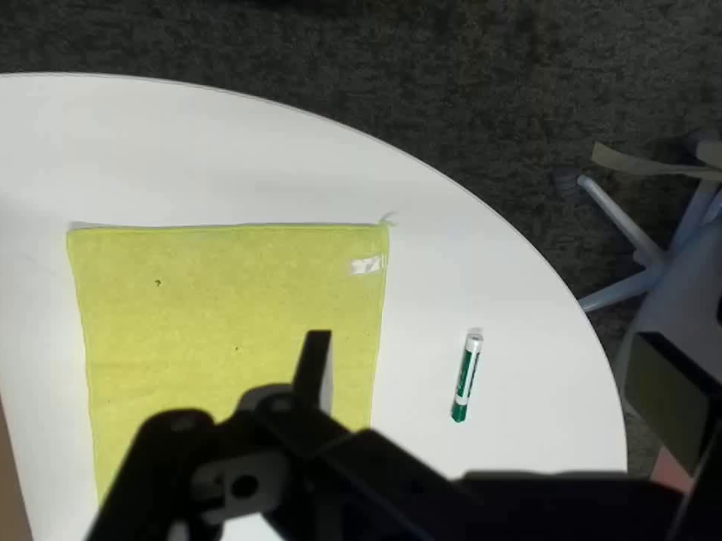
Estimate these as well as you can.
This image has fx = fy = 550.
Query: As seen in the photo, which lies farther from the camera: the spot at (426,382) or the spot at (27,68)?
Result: spot at (27,68)
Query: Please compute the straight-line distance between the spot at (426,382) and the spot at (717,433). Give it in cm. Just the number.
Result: 59.9
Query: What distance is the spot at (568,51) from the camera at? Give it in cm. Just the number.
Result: 131.7
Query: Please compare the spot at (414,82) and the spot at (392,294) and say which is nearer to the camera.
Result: spot at (392,294)
